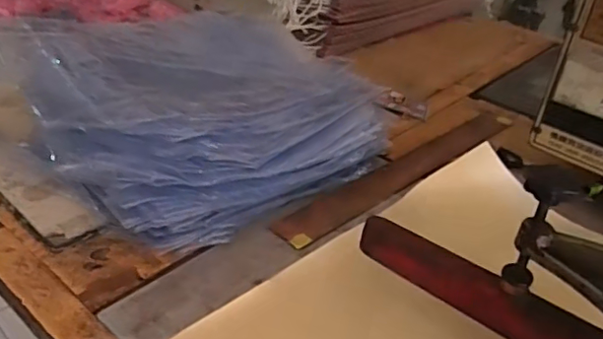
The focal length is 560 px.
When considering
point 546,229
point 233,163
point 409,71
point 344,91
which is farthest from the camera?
point 409,71

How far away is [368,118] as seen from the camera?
0.664 m

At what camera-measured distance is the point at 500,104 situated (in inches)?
38.10

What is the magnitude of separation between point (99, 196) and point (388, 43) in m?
0.775

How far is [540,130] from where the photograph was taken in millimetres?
652

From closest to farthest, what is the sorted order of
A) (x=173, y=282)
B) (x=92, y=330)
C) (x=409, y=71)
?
(x=92, y=330), (x=173, y=282), (x=409, y=71)

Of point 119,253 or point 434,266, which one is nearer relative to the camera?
point 434,266

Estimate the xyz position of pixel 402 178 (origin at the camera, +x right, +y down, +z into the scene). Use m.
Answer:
(0.129, 0.012, 0.714)

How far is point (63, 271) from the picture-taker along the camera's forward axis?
510mm

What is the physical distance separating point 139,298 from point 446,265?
266 millimetres

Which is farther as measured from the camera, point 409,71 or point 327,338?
point 409,71

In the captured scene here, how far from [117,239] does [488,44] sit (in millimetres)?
978

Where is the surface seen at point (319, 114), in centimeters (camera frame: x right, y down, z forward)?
(2.1, -6.4, 65.7)

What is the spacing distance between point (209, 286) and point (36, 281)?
0.152 meters

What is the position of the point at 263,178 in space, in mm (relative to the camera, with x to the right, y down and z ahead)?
(-40, 10, 591)

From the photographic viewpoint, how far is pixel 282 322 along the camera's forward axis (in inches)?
18.71

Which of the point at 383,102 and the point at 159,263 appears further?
the point at 383,102

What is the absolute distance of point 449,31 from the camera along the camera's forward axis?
1270 millimetres

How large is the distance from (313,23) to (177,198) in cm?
59.2

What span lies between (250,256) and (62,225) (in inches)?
7.62

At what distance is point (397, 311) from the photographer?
50.3 cm

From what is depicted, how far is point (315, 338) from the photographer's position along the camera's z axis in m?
0.469

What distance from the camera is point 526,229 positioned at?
40.1 centimetres
